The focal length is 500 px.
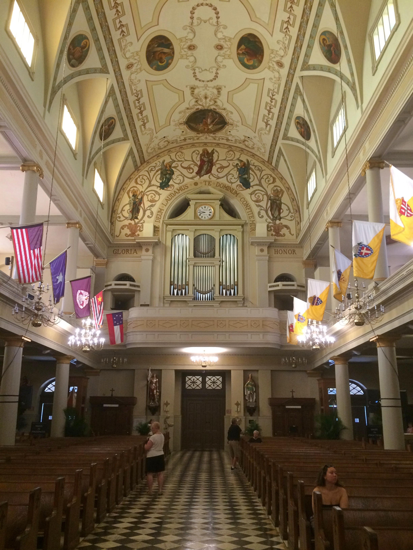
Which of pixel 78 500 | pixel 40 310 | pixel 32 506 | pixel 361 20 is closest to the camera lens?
pixel 32 506

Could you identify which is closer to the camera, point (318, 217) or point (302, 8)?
point (302, 8)

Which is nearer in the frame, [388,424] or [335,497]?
[335,497]

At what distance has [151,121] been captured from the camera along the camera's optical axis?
24281 millimetres

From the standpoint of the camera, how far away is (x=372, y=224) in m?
12.3

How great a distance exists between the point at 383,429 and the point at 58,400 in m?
12.0

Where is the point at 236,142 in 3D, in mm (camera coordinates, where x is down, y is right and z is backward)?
(-7197, 1606, -26906)

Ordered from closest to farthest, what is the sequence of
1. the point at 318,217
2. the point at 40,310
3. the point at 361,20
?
the point at 40,310 → the point at 361,20 → the point at 318,217

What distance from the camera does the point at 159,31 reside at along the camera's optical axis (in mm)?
19125

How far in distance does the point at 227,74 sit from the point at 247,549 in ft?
63.5

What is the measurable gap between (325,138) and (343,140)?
2721mm

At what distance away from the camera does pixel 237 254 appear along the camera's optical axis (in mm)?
26172

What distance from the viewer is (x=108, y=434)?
24500mm

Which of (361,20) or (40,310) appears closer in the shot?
(40,310)

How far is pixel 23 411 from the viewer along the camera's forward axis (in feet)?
80.8

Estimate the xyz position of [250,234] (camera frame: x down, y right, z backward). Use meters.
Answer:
(-2.16, 2.34, -26.53)

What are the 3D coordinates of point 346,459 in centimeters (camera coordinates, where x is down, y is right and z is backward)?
(368, 279, -988)

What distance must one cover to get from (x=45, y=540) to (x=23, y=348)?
583 inches

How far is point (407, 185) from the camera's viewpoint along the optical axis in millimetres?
9867

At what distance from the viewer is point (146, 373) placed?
2512 centimetres

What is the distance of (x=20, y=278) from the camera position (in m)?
11.4

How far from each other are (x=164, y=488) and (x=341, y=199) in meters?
11.6

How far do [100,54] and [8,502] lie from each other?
16719 millimetres
